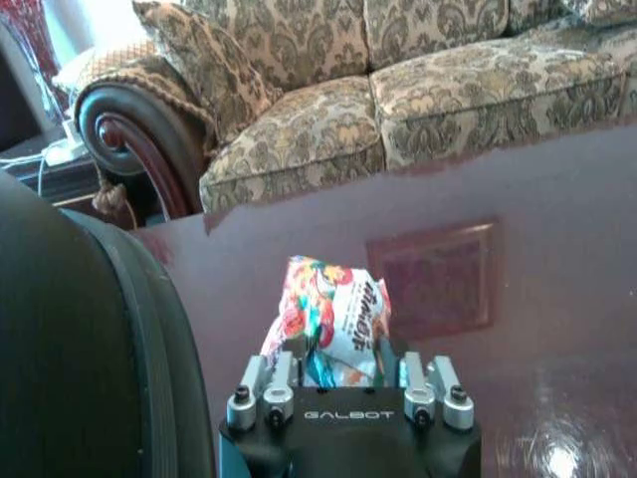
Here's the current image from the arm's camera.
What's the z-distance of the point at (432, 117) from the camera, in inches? 30.7 in
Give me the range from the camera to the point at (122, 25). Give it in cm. 164.9 cm
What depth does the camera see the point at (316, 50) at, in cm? 128.4 cm
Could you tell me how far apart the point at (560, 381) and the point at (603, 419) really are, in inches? 1.0 in
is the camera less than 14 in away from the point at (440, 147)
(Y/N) N
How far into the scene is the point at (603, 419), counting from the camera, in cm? 18.4 cm
